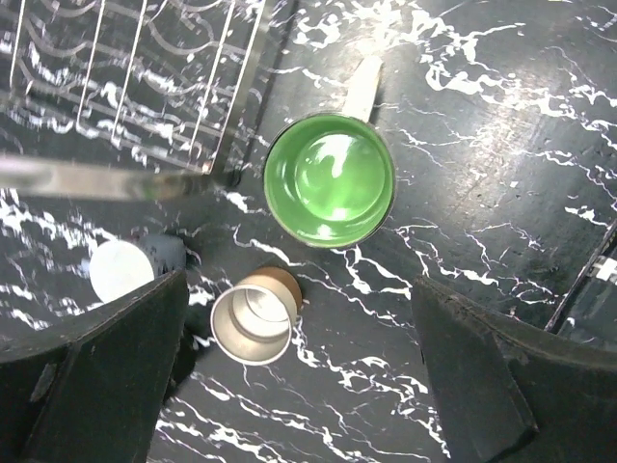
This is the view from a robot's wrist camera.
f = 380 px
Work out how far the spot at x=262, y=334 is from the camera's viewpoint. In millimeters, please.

403 millimeters.

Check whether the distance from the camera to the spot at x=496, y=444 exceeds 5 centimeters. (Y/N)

Y.

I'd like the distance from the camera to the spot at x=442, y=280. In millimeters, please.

387 millimeters.

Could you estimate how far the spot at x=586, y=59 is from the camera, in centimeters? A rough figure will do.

33 centimeters.

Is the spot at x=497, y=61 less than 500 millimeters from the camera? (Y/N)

Y.

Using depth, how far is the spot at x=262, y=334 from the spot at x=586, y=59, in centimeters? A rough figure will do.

40 centimeters.

